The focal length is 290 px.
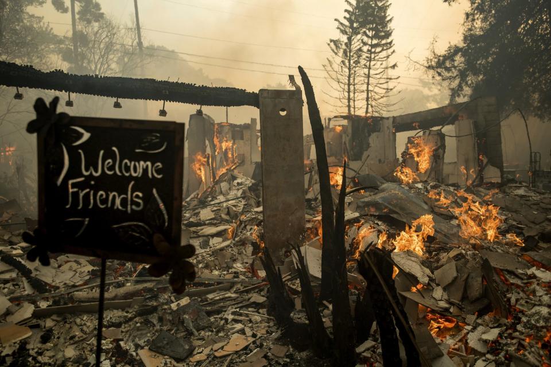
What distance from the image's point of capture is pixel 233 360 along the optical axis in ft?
13.7

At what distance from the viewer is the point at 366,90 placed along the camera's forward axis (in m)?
28.3

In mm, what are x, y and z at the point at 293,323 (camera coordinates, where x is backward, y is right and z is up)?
(-4387, 276, -2139)

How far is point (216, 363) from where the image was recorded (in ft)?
13.6

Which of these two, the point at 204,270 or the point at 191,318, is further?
the point at 204,270

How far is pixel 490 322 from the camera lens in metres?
4.30

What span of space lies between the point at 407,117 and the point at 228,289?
1516 centimetres

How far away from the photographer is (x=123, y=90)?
6.68m

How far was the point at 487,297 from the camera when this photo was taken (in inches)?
183

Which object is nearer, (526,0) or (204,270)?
(204,270)

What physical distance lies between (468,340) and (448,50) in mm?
22692

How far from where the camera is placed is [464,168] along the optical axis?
46.2 feet

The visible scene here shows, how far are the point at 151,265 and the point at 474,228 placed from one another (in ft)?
28.2

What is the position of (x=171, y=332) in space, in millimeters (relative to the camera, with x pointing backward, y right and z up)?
(-4770, -1717, -2477)

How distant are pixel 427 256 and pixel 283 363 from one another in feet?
13.3

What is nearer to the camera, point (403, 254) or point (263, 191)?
point (403, 254)

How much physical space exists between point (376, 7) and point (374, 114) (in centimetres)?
973

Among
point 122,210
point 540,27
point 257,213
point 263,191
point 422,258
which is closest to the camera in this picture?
point 122,210

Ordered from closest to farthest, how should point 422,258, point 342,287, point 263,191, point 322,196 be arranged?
1. point 342,287
2. point 322,196
3. point 422,258
4. point 263,191

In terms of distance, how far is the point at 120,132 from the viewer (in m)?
2.23

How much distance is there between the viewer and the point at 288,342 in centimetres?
437

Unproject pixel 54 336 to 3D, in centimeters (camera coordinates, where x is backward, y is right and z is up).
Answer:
(-448, -345, -238)

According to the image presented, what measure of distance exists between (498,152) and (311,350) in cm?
1435
